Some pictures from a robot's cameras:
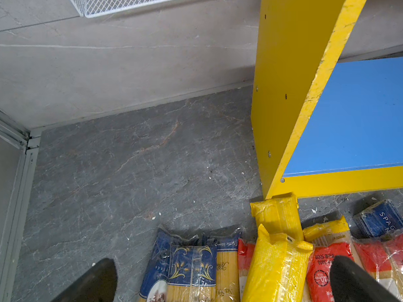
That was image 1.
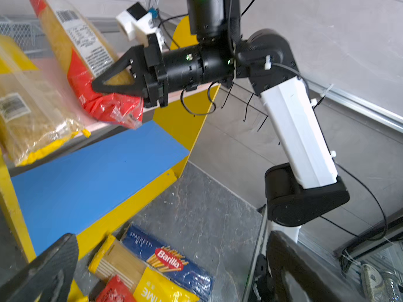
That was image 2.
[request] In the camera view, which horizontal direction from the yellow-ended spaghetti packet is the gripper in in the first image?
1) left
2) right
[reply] 1)
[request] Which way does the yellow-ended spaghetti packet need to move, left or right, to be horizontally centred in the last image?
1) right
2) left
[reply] 1)
